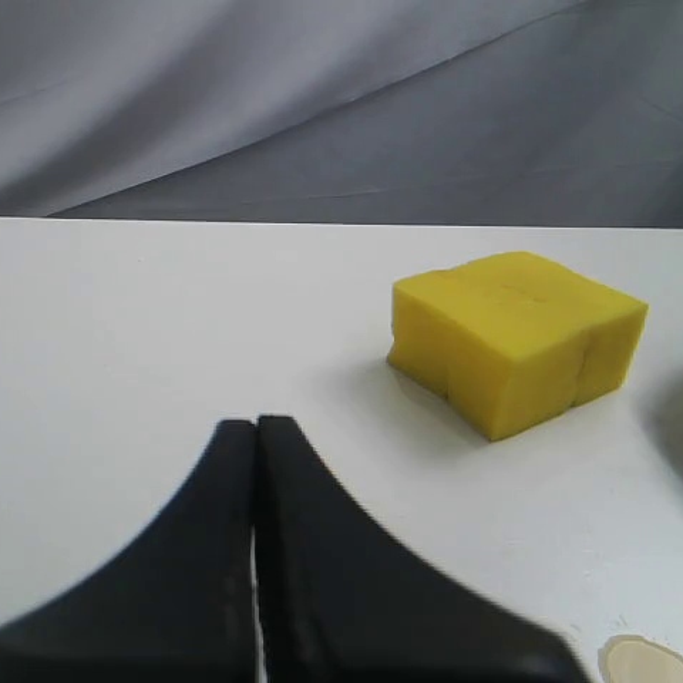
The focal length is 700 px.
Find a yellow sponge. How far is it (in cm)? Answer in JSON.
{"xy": [517, 339], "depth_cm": 39.2}
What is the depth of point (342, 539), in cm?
8.0
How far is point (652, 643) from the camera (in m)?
0.300
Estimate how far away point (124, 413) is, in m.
0.425
